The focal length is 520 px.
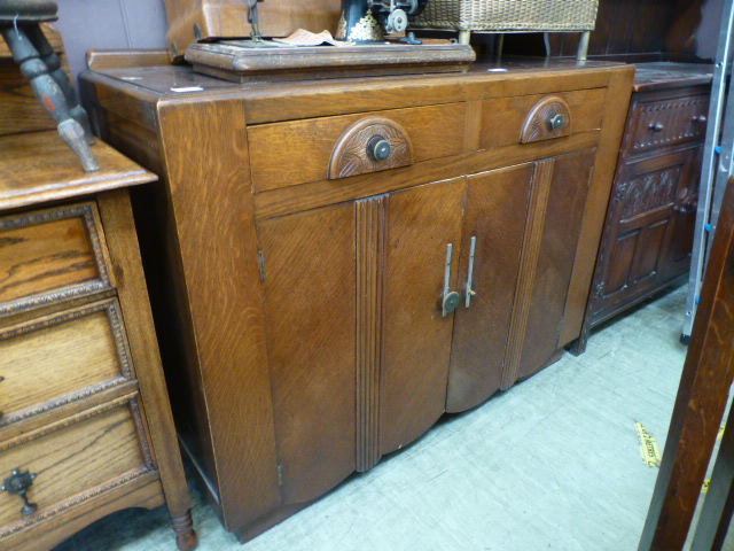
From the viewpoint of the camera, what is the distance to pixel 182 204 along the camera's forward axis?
797mm

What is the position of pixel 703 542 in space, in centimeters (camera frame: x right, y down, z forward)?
(47, 37, 73)

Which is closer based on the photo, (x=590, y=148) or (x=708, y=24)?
(x=590, y=148)

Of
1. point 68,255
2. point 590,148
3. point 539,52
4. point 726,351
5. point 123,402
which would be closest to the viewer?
point 726,351

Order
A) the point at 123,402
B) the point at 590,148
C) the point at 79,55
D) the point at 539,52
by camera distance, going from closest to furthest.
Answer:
the point at 123,402, the point at 79,55, the point at 590,148, the point at 539,52

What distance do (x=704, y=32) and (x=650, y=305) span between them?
4.04ft

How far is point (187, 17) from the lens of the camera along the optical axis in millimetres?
1148

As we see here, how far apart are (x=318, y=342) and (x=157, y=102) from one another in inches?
21.1

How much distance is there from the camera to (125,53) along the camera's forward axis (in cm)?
118

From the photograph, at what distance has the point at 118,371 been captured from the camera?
3.02 feet

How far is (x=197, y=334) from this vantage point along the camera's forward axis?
0.89 meters

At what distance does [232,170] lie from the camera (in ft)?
2.69

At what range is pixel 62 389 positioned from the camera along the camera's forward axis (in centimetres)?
87

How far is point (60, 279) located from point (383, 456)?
948mm

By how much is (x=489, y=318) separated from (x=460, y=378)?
7.2 inches

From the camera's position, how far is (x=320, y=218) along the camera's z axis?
959 mm

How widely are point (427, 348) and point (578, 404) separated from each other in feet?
2.14

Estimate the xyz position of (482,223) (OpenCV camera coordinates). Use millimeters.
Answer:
(272, -123, 1239)

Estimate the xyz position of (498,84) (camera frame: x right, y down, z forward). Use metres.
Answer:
(0.28, -0.40, 1.11)

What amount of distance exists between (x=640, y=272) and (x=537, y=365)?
1.95 ft

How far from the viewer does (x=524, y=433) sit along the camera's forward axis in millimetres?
1519

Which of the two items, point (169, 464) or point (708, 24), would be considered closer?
point (169, 464)

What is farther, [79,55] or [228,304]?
[79,55]
